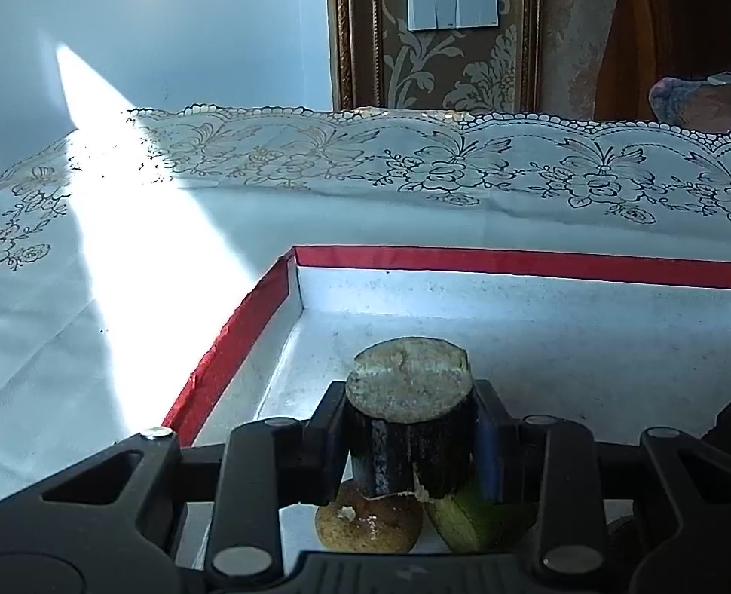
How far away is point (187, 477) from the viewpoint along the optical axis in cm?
9.7

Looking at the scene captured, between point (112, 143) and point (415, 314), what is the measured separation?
42.6 cm

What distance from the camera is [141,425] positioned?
0.692 ft

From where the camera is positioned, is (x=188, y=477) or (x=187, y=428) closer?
(x=188, y=477)

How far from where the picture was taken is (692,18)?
3.217ft

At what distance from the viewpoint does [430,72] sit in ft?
2.736

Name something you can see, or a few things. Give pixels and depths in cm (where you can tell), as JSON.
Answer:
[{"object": "brown fruit", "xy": [369, 525], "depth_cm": 14.8}, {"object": "white lace-patterned cloth", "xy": [492, 179]}, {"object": "green fruit", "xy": [475, 519], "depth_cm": 13.7}, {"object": "red-rimmed white tray", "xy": [566, 265], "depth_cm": 24.2}]

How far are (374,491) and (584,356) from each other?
0.133 m

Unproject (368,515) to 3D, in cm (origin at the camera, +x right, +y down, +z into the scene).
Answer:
(0.0, 6.1, 15.0)

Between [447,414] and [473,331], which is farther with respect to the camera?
[473,331]

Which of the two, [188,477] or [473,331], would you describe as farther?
[473,331]

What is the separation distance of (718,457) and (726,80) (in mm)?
1329

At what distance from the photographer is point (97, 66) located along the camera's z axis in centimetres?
66.7

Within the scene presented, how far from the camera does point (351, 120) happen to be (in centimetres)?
53.2

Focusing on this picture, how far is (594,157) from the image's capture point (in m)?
0.431

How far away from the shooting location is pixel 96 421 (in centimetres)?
21.2

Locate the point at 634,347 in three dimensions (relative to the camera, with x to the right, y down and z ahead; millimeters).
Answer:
(119, 24, 231)

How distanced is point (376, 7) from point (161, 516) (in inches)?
31.22
